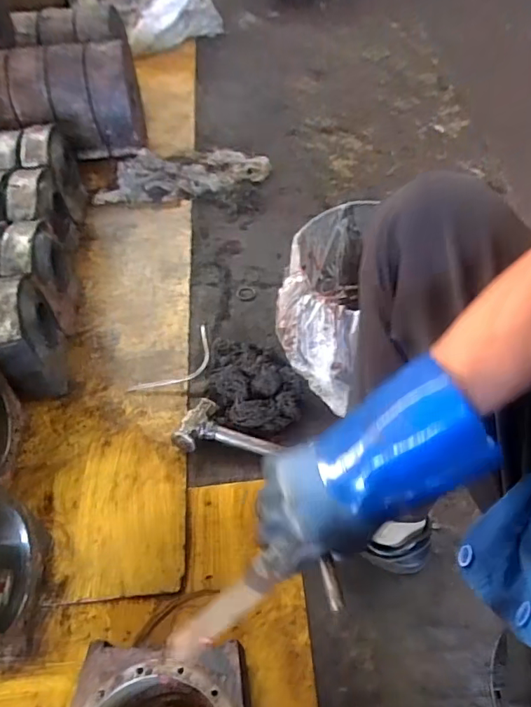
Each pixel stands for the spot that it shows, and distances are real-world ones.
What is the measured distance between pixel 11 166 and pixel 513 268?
1.138 metres

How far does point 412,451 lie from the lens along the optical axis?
353 millimetres

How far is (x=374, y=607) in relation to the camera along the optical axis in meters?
0.688

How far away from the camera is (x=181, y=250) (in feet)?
4.312

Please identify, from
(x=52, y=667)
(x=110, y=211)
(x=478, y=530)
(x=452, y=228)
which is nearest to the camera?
(x=478, y=530)

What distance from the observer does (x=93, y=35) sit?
163.2 cm

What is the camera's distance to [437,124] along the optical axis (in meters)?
1.727

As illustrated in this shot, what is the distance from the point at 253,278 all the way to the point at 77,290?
39.3cm

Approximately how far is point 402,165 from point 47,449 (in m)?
1.228

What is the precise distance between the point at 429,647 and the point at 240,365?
1.883 ft

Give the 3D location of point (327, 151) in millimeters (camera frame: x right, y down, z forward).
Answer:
(180, -542, 1636)

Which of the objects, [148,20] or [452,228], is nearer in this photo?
[452,228]

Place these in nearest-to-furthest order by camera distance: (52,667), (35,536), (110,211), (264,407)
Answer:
(52,667), (35,536), (264,407), (110,211)

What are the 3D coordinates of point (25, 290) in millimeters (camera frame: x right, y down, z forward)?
(-423, -94, 958)

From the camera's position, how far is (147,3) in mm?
2081

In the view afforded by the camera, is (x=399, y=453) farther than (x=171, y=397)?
No

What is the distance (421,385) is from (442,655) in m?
0.509

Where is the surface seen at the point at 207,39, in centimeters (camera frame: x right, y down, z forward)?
(-21.8, -112.6, 226.2)

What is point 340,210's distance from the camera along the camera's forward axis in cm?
104.9

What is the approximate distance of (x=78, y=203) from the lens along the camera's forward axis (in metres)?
1.353

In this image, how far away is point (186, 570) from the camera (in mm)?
749

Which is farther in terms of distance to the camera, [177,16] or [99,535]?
[177,16]

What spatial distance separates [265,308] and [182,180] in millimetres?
518
